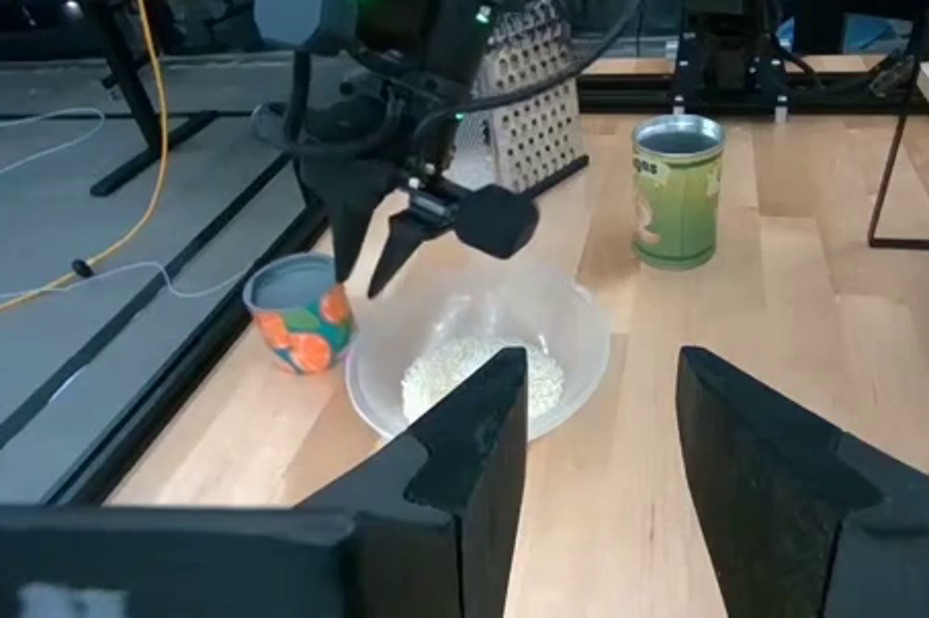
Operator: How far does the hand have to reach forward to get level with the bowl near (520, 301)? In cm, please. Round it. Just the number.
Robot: 32
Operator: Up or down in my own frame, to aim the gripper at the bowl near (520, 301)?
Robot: down
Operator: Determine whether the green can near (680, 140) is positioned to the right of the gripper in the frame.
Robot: Yep
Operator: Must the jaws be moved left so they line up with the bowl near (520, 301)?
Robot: Yep
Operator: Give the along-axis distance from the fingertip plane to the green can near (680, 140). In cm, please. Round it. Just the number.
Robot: 40
